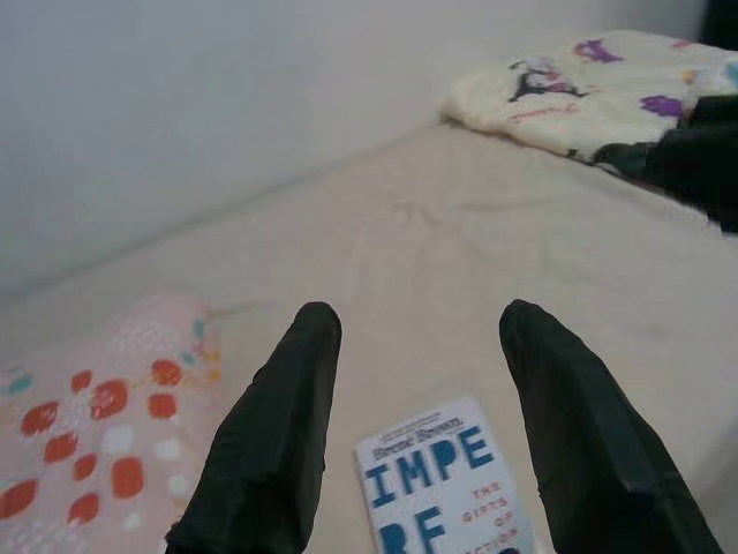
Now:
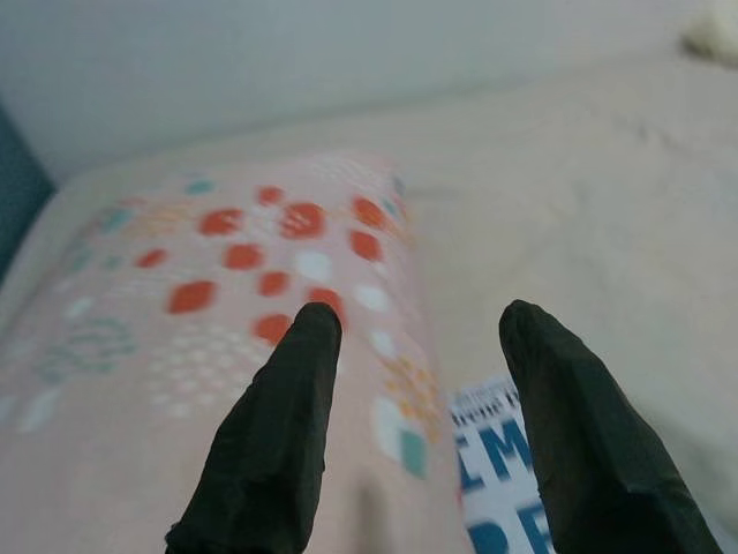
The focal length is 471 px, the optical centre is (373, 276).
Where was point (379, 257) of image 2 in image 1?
[175, 411]
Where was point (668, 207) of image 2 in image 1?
[425, 277]
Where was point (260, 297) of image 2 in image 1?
[74, 482]
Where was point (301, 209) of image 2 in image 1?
[107, 387]
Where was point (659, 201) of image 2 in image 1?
[418, 273]
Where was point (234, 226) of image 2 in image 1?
[51, 420]
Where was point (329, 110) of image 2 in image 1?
[156, 233]
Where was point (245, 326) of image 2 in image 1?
[62, 513]
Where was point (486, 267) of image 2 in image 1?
hidden
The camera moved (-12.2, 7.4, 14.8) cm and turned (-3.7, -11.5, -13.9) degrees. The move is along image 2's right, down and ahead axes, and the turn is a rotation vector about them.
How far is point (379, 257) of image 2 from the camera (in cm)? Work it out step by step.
In image 1: (175, 411)
Lens distortion: small
Corrected for the turn = (175, 411) rotated by (3.7, 11.5, 13.9) degrees = (259, 335)
Shift in x = 259 − 379 = -120 px
Pixels from centre = 259 − 373 = -114 px
Depth = (focal length × move right − pixels from centre × move ahead) / shift = (471 × (-12.2) − (-114) × 14.8) / (-120) = (-5746.2 − (-1687.2)) / (-120) = -4059 / (-120) = 33.8 cm
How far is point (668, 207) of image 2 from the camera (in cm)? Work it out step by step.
In image 1: (425, 277)
Lens distortion: small
Corrected for the turn = (425, 277) rotated by (3.7, 11.5, 13.9) degrees = (525, 271)
Shift in x = 525 − 668 = -143 px
Pixels from centre = 525 − 373 = 152 px
Depth = (focal length × move right − pixels from centre × move ahead) / shift = (471 × (-12.2) − 152 × 14.8) / (-143) = (-5746.2 − 2249.6) / (-143) = -7995.8 / (-143) = 55.9 cm
